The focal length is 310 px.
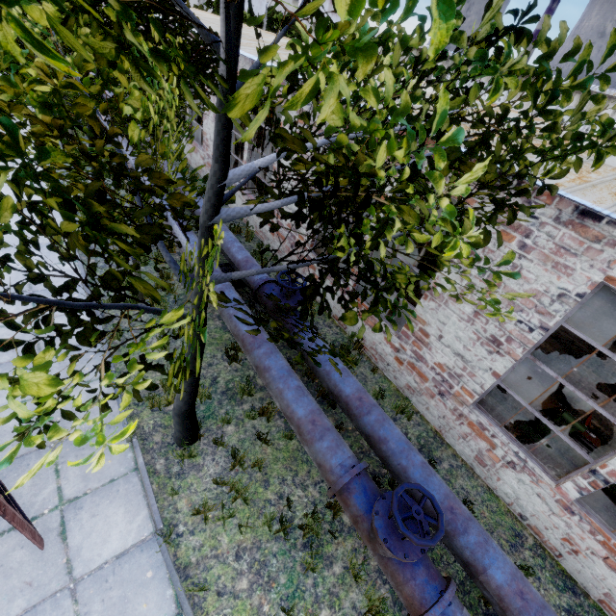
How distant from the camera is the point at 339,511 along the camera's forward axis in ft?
16.0

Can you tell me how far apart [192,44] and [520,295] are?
8.85 meters

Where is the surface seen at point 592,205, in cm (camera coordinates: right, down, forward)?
(367, -132, 397)

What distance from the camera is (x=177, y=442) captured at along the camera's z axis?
5.21 metres

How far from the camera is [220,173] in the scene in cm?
256

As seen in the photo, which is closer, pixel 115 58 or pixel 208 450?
pixel 115 58

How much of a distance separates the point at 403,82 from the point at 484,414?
19.4ft

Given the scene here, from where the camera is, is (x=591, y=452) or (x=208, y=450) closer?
(x=208, y=450)

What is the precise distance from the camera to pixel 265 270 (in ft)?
10.0

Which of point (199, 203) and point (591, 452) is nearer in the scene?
point (591, 452)

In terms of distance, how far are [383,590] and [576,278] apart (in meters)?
5.32

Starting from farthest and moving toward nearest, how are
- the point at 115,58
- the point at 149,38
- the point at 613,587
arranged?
the point at 149,38 → the point at 613,587 → the point at 115,58

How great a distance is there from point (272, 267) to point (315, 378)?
4.37m

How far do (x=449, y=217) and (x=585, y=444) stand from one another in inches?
265

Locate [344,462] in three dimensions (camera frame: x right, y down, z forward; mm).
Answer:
(528, 2259, 4504)

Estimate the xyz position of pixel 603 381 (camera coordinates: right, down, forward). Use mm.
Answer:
(9331, 2329, 9742)

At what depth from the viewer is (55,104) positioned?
231 centimetres

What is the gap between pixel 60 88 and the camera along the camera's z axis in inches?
88.6

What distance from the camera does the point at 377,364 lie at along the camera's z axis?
7914mm

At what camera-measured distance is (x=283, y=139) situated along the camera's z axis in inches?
80.4

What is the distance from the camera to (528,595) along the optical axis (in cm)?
382

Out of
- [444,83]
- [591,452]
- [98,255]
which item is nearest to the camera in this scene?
[444,83]

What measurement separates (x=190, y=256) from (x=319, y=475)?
465 cm
